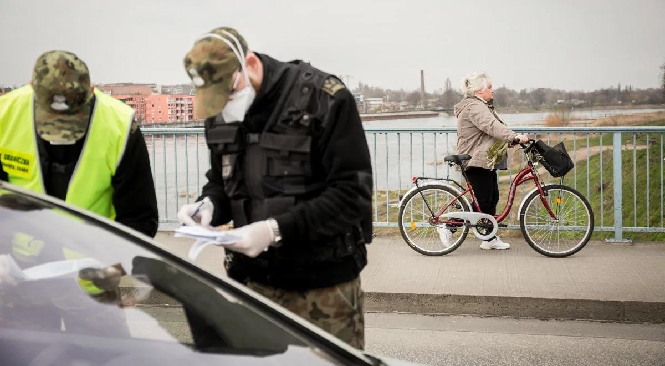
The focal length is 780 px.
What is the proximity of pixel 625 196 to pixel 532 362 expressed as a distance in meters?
5.37

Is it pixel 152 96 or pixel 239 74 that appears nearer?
pixel 239 74

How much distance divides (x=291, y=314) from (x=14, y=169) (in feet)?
4.49

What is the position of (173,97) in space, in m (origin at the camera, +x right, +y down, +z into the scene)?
(-1.82, -0.98, 8.98)

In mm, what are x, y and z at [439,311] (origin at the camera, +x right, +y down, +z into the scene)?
(801, 963, 5848)

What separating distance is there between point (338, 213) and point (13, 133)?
1200 millimetres

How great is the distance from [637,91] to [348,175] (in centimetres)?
1550

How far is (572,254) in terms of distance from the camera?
7141 millimetres

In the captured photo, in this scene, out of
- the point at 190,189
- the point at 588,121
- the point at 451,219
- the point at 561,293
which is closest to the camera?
the point at 561,293

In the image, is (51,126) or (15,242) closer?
(15,242)

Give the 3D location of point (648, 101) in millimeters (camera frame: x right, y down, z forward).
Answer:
(6379, -1652, 15820)

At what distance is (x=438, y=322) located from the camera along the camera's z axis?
563 cm

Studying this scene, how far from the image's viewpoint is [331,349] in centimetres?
182

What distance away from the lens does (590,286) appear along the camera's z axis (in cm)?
595

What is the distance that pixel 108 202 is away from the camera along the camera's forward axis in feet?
9.36

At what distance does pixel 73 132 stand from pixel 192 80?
1.74ft

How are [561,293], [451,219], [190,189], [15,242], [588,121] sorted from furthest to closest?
[588,121], [190,189], [451,219], [561,293], [15,242]

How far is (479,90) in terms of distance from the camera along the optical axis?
737 cm

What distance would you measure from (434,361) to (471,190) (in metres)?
2.93

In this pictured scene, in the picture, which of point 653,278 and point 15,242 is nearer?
point 15,242

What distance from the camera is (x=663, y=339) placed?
16.8 ft

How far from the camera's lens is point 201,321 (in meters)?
1.81

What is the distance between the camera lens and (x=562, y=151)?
7.04m
